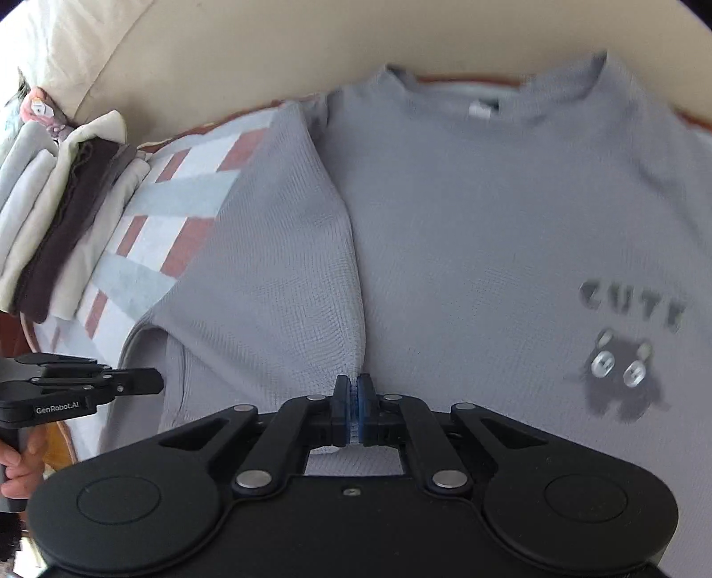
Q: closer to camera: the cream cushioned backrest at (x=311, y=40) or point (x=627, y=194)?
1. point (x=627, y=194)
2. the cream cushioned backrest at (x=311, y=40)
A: 1. point (x=627, y=194)
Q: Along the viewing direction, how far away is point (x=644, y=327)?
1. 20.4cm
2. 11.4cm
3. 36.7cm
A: 2. 11.4cm
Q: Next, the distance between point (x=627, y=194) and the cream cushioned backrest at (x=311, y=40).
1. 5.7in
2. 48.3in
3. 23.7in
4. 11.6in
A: 4. 11.6in
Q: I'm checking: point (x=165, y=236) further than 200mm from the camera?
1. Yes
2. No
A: 1. Yes
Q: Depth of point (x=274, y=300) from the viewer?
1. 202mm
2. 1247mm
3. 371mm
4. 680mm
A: 1. 202mm
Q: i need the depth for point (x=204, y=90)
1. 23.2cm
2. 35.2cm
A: 2. 35.2cm
